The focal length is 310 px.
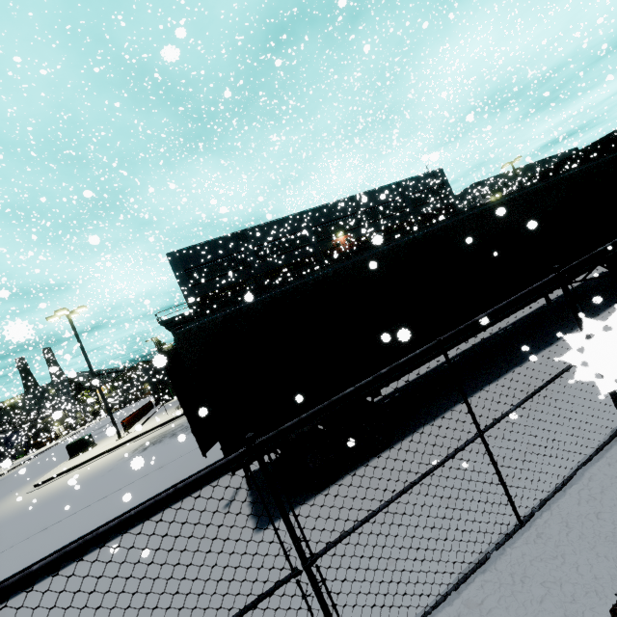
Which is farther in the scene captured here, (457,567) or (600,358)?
(457,567)

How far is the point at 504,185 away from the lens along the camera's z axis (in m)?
73.4

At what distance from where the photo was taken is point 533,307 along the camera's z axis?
11859 millimetres

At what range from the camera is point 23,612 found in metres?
6.29

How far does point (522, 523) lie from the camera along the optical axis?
10.2 ft

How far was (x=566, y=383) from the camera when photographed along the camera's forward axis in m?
5.83

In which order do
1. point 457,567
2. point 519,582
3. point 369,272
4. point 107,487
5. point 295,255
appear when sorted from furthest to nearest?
point 295,255 → point 107,487 → point 369,272 → point 457,567 → point 519,582

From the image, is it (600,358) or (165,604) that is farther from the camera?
(165,604)

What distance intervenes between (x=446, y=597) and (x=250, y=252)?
35.4 meters

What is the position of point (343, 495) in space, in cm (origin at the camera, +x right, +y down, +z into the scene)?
(63, 334, 553)

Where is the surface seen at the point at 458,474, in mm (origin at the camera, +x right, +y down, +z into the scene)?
(2209, 2451, 4547)

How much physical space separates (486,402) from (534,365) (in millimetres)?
1777

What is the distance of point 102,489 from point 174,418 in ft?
30.2

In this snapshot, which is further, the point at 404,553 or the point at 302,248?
the point at 302,248

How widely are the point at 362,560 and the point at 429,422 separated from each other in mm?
3676

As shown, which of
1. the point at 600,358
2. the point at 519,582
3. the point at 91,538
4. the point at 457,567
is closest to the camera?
the point at 600,358

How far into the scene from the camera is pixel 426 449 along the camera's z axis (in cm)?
580

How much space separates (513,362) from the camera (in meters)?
7.88

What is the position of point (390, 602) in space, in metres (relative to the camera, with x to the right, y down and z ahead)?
(0.80, 2.84, 2.98)

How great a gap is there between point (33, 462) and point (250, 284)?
115ft

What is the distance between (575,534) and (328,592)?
225 centimetres

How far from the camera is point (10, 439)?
2381 inches

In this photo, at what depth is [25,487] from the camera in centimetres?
2105
